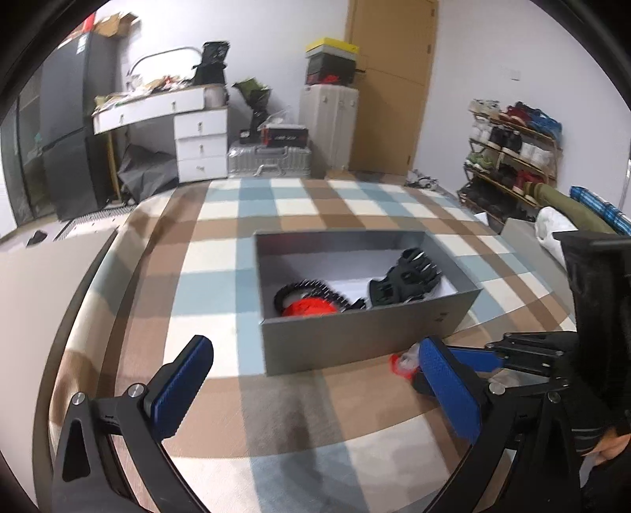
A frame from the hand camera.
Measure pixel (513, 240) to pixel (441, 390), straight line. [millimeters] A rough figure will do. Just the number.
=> 515
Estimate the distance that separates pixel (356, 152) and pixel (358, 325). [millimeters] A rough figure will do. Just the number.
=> 2170
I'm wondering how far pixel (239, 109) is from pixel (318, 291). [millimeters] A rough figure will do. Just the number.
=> 1855
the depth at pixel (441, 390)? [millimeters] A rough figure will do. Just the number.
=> 81
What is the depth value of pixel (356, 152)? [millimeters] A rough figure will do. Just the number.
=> 1992
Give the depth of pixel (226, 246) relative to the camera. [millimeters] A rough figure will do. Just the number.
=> 288
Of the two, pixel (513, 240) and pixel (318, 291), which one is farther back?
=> pixel (513, 240)
